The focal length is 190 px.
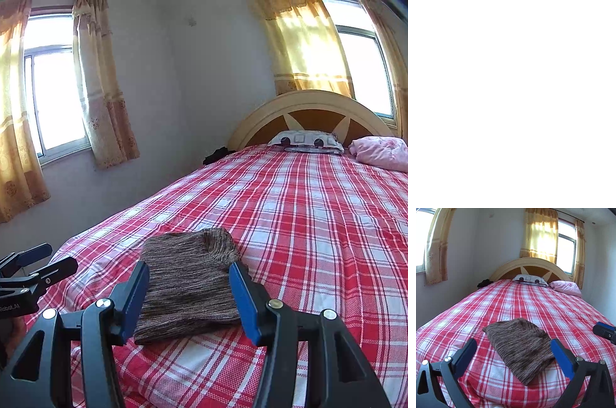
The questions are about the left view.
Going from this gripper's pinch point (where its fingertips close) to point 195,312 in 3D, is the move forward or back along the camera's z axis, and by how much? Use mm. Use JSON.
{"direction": "forward", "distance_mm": 137}

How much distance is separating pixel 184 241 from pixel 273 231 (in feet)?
0.768

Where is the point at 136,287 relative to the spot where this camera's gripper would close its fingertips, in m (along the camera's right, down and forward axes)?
(-0.025, -0.002, -0.039)

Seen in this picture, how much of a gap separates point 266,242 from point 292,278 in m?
0.134

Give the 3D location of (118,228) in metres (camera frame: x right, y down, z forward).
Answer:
(-0.297, 0.084, 0.621)

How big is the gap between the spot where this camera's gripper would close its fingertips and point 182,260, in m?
0.246

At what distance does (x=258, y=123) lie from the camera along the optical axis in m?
1.789

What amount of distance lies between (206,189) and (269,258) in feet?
1.644

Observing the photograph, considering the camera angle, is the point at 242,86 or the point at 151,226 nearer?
the point at 151,226

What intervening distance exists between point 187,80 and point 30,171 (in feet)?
6.409

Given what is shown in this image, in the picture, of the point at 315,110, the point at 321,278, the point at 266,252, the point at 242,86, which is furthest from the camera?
the point at 242,86

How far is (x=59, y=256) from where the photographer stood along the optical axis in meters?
0.515

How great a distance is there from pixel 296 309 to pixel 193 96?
7.676ft

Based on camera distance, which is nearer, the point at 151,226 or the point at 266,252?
the point at 266,252

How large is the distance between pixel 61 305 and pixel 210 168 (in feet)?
3.552

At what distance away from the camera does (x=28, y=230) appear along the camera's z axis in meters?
0.867

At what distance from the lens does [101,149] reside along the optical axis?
1.269 meters

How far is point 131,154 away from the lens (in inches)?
59.75

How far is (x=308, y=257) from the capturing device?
362 millimetres

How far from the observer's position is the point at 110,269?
0.414 m

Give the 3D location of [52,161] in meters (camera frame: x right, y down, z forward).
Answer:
(-1.030, -0.313, 0.998)

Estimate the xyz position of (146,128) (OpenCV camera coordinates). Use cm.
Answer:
(-53.5, -72.5, 167.7)

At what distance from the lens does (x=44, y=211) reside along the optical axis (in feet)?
3.174

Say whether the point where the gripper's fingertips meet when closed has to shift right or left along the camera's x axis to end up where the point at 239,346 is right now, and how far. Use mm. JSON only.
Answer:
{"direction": "right", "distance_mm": 63}

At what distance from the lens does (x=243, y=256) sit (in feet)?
1.346

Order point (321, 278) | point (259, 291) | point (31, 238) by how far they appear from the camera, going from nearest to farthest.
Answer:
point (259, 291)
point (321, 278)
point (31, 238)
